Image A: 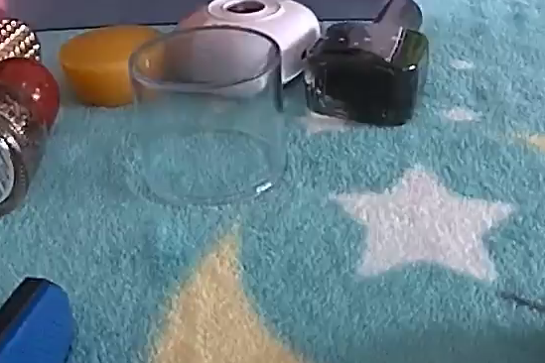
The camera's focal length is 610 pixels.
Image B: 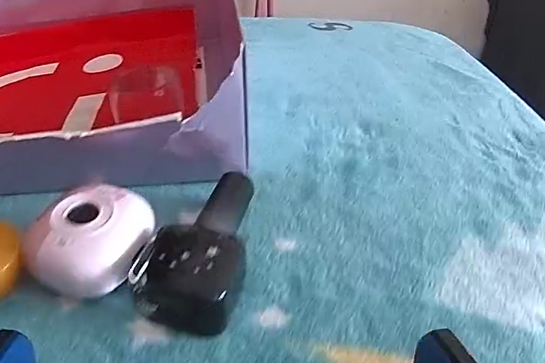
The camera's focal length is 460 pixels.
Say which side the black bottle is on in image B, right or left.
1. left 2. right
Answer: 1
